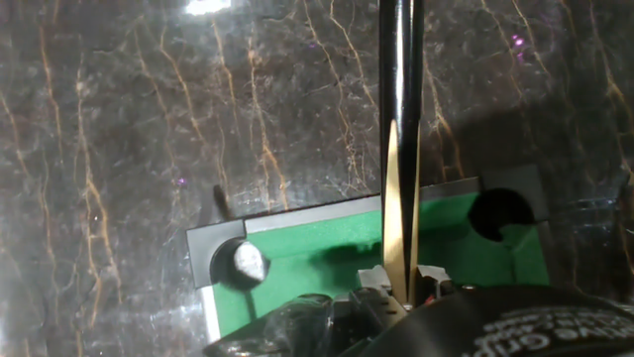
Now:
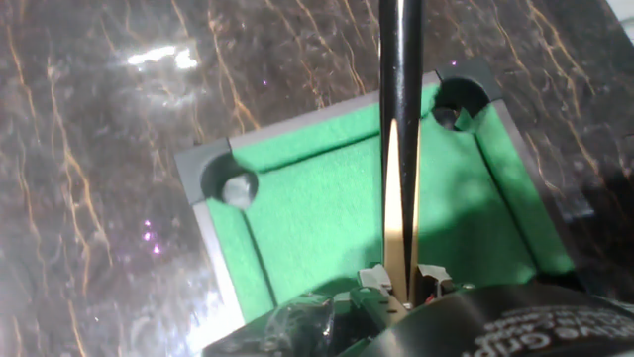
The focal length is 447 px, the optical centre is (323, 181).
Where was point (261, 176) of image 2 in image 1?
[274, 260]
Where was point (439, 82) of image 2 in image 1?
[481, 189]
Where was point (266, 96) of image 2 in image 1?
[297, 146]
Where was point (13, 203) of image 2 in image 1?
[32, 224]
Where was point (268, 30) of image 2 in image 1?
[310, 70]
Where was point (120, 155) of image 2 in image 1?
[140, 189]
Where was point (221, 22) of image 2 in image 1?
[261, 53]
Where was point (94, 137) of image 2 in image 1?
[117, 166]
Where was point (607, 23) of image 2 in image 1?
out of view
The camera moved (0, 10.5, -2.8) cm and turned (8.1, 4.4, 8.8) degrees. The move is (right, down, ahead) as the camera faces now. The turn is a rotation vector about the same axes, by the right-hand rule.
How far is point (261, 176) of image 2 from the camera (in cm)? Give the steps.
Match in image 1: (274, 260)
Lens distortion: small
With the camera's turn undone = (274, 260) rotated by (-8.1, -4.4, -8.8) degrees = (255, 338)
Parallax in y = 338 - 176 = 162 px
Pixels from centre = 338 - 181 = 157 px
Depth = (focal length · move down - pixels from centre · move ahead) / parallax = (447 · 10.5 - 157 · (-2.8)) / 162 = (4693.5 - (-439.6)) / 162 = 5133.1 / 162 = 31.7 cm
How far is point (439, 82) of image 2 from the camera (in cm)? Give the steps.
Match in image 1: (481, 189)
Lens distortion: small
With the camera's turn undone = (481, 189) rotated by (-8.1, -4.4, -8.8) degrees = (449, 230)
Parallax in y = 230 - 82 = 148 px
Pixels from centre = 230 - 181 = 49 px
Depth = (focal length · move down - pixels from centre · move ahead) / parallax = (447 · 10.5 - 49 · (-2.8)) / 148 = (4693.5 - (-137.2)) / 148 = 4830.7 / 148 = 32.6 cm
